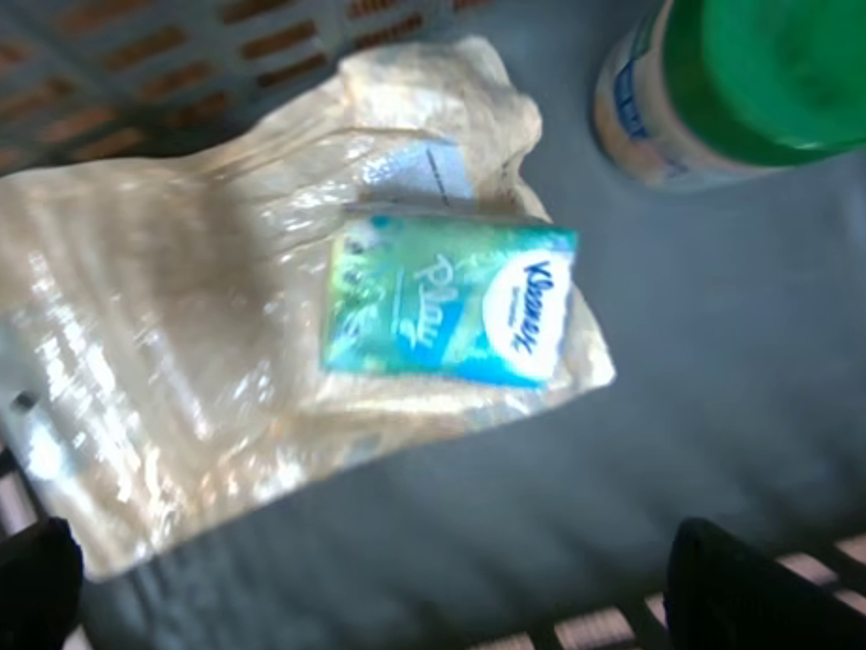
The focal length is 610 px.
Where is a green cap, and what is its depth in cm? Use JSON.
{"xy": [801, 76], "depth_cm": 15.1}
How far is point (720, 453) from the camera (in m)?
0.245
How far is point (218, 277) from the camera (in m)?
0.226
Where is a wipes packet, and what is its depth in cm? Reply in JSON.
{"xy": [449, 284], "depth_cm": 18.5}
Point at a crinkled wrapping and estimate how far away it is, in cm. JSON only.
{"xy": [121, 280], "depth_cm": 22.3}
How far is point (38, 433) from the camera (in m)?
0.235
